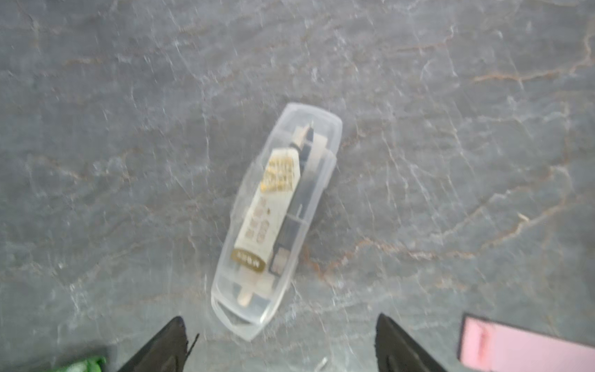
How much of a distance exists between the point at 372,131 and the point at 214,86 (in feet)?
0.396

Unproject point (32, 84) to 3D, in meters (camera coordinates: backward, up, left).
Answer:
(-0.176, 0.077, 0.213)

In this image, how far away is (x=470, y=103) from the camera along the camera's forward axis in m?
0.172

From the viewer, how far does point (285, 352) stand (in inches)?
5.73

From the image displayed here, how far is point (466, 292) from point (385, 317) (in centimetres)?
9.4

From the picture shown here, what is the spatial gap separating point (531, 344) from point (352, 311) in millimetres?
105

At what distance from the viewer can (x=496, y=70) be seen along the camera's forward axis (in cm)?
17.6

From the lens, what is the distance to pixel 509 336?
0.482ft

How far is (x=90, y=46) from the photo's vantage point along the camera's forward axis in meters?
0.181

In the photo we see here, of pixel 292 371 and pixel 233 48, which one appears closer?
pixel 292 371

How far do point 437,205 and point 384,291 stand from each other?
0.064m

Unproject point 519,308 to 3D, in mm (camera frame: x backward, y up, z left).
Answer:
(-150, -70, -135)

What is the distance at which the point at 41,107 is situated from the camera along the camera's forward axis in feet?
0.567

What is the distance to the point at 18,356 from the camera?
142 millimetres

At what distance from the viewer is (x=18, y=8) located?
0.615ft

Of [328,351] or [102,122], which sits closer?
[328,351]

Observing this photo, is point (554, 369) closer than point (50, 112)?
Yes

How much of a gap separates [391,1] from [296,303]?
0.710ft

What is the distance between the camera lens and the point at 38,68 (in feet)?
0.584

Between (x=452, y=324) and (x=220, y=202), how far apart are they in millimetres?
165

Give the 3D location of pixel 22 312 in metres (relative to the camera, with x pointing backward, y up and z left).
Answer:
(-0.147, -0.082, 0.192)
